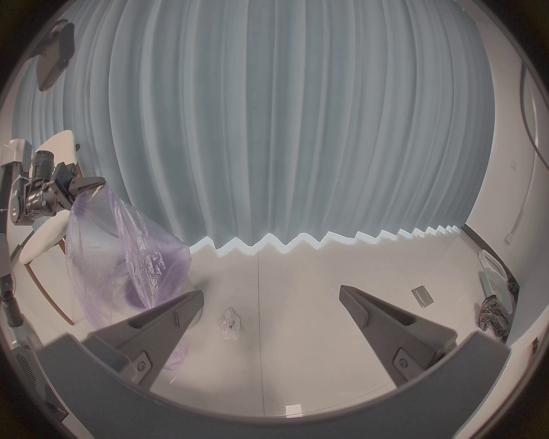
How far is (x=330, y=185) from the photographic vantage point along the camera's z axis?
2.052ft

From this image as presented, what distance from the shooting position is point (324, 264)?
2.210 feet

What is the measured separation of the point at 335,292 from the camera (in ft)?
1.824

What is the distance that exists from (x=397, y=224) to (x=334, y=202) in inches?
20.91

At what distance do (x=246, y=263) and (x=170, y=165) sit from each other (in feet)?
1.859

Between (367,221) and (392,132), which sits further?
(367,221)

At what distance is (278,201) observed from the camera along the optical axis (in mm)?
697

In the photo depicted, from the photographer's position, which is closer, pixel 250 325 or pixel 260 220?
pixel 250 325

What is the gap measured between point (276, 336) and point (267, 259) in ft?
1.138

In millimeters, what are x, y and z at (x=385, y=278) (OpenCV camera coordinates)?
(539, 284, 582)

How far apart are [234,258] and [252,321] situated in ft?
1.057

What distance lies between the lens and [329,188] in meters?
0.635

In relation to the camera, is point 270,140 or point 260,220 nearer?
point 270,140

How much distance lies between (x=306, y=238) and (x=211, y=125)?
717 mm

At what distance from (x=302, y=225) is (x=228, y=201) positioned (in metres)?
0.396

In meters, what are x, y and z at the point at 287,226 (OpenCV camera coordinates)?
(0.066, 0.030, 0.724)

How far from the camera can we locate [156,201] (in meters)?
0.662

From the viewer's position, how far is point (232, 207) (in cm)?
72.1

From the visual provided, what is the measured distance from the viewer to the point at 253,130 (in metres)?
0.488

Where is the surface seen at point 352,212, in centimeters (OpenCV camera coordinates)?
(42.0, -3.9, 73.2)

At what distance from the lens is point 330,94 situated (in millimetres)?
422
